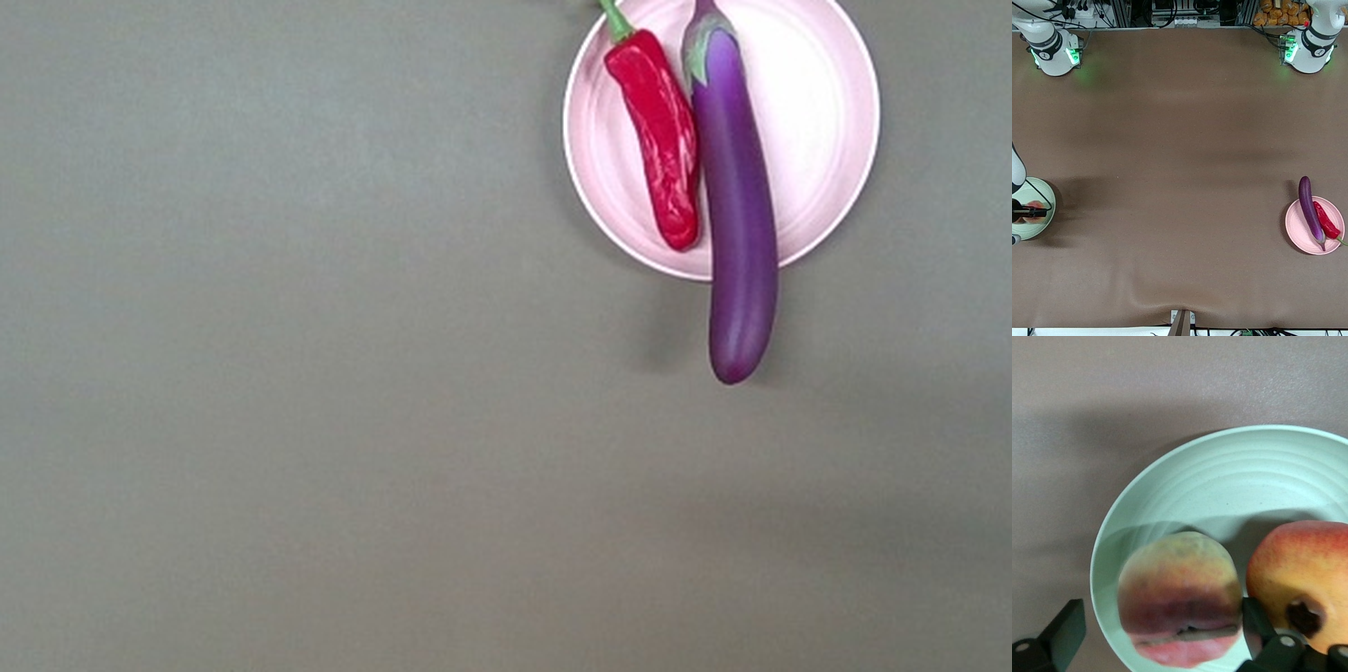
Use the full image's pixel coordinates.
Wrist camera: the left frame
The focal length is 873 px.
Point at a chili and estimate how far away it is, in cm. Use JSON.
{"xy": [658, 142], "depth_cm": 53.8}
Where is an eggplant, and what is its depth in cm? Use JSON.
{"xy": [736, 198], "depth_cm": 52.1}
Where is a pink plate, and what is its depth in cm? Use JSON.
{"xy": [819, 64], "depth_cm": 55.0}
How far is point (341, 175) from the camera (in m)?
0.590
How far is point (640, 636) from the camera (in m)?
0.642
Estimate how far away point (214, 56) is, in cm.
57.9
